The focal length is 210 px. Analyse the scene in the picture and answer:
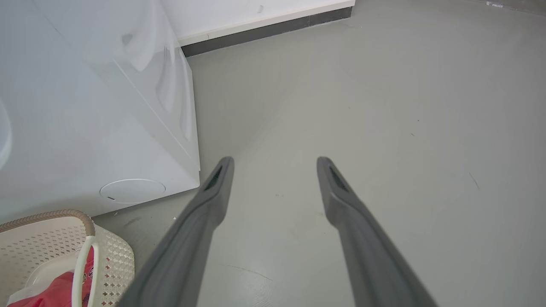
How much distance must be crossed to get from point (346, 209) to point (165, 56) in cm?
55.5

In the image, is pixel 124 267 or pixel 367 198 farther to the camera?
pixel 367 198

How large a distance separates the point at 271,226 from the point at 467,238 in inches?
15.23

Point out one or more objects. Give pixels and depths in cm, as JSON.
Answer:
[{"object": "dark baseboard", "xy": [264, 29], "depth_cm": 80.4}]

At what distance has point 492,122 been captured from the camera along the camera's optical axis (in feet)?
1.736

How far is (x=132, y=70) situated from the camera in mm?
305

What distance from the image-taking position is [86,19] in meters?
0.224

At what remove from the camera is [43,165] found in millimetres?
295

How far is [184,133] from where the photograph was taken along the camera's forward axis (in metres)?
0.476

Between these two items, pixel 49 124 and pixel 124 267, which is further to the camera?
pixel 124 267

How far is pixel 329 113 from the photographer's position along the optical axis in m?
0.596

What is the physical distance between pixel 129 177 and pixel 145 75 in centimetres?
18.1

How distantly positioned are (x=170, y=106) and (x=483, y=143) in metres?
0.737

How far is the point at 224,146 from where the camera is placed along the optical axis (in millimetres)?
571

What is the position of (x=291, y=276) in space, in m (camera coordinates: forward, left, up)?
(0.394, -0.037, -0.237)

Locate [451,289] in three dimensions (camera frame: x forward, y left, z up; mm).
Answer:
(358, -320, -247)

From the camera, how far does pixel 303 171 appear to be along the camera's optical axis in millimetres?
509

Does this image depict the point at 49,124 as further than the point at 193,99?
No
